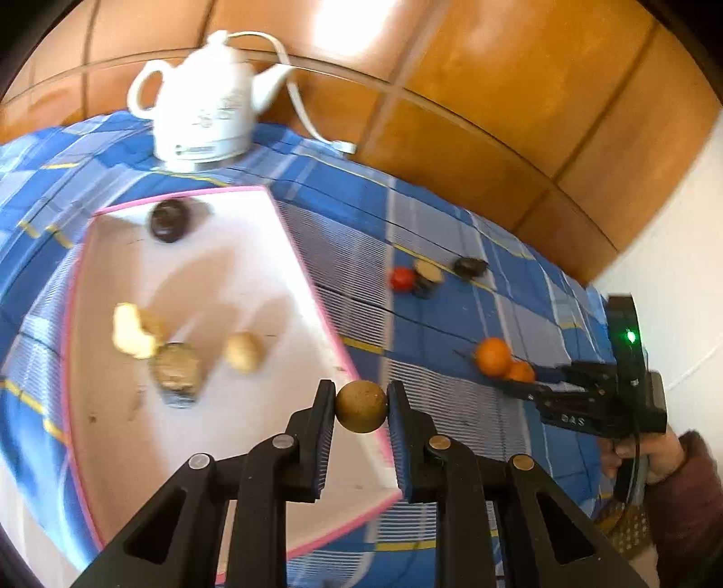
[request] Give the depth of the pink-rimmed tray at (311,290) relative to the camera.
A: 20cm
B: 32cm
[reply] A
[request] Work out how far the pink-rimmed tray at (311,290) is from the spot at (291,442).
A: 14cm
B: 24cm
C: 42cm
[reply] A
[request] Depth reading at the spot at (472,161)?
A: 45cm
B: 76cm
C: 129cm
D: 219cm
[reply] A
[request] Can you see whether the spot at (387,292) or the spot at (429,211) is farther from the camera?
A: the spot at (387,292)
B: the spot at (429,211)
[reply] B
[request] Report the depth value at the spot at (384,250).
A: 64cm
B: 32cm
C: 129cm
[reply] B
[request] What is the distance between the camera and the spot at (489,253)?
A: 20cm
B: 44cm
[reply] B
[request] What's the distance from my viewpoint to the spot at (141,187)?
A: 23cm
B: 40cm
[reply] A
